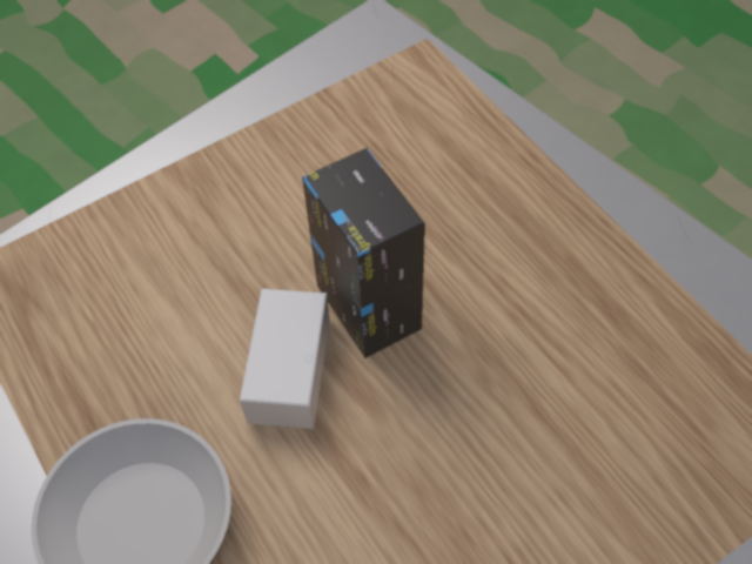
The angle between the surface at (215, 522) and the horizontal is 55°.
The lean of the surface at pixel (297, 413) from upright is 0°.
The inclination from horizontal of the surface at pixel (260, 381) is 0°.
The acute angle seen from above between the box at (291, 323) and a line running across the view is 84°.
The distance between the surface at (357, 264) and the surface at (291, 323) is 2.8 inches.
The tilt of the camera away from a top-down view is 33°.
